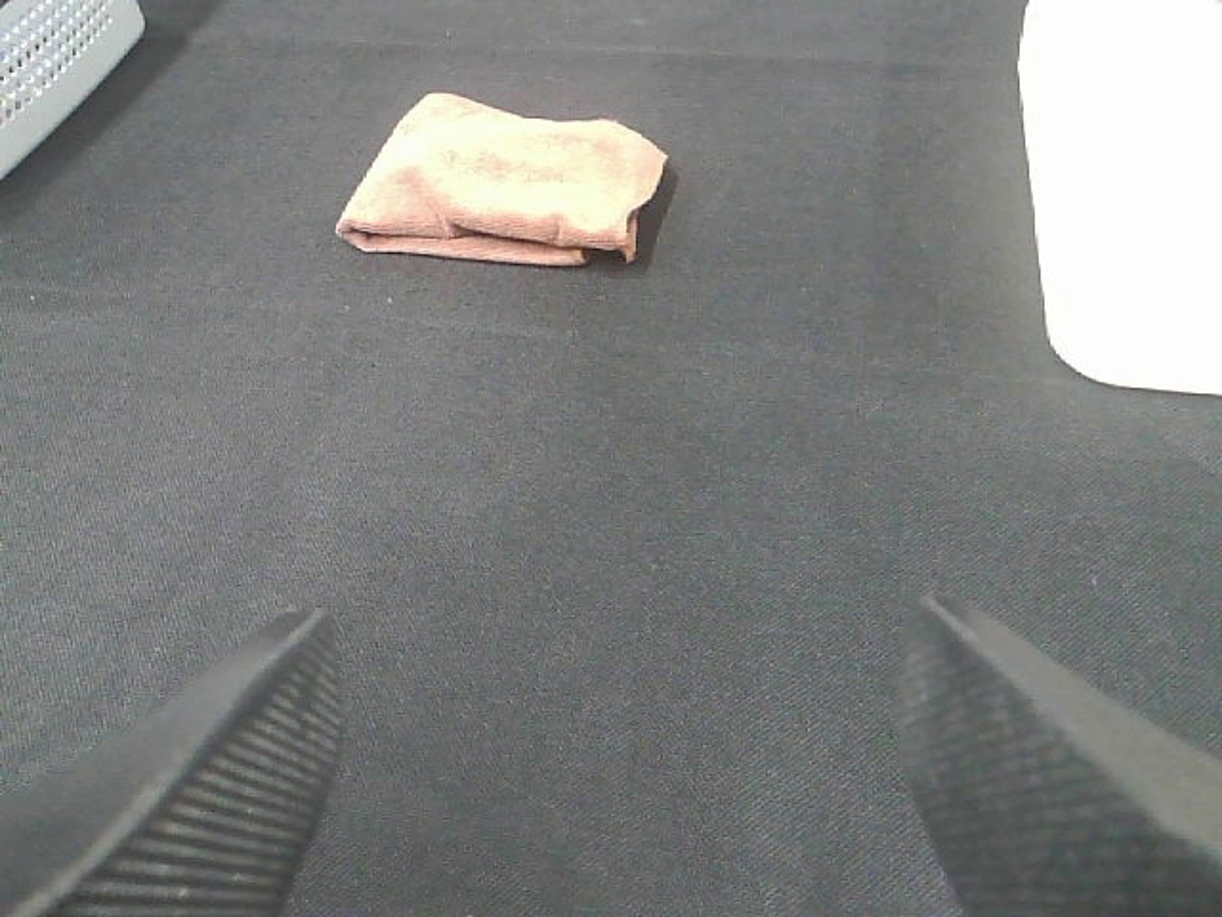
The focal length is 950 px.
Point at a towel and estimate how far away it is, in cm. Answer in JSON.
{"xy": [482, 182], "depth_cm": 54.9}
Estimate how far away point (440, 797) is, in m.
0.348
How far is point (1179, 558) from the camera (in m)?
0.388
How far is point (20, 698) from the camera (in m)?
0.386
